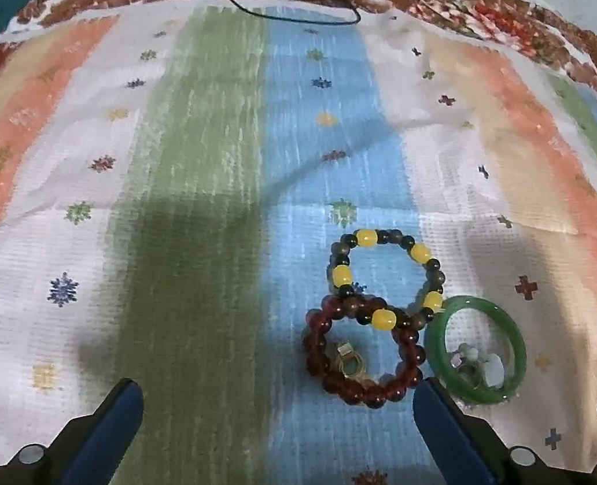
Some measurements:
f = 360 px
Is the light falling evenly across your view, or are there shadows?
The light is uneven, with a broad soft shadow falling over the lower part of the view.

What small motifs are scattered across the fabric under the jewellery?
It has small starburst or flower-like shapes and little crosses in various colours.

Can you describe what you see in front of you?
I see two beaded bracelets, a green bangle and a few small trinkets lying on a colourful striped cloth, with the tips of my gripper at the bottom of the view.

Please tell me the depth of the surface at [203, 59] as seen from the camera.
Estimated at 34.3 cm.

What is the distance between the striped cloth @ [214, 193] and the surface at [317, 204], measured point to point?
My estimate is 7.3 cm.

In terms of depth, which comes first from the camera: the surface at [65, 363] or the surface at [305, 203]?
Closer: the surface at [65, 363]

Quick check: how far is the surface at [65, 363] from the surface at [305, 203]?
Somewhere around 18.8 cm.

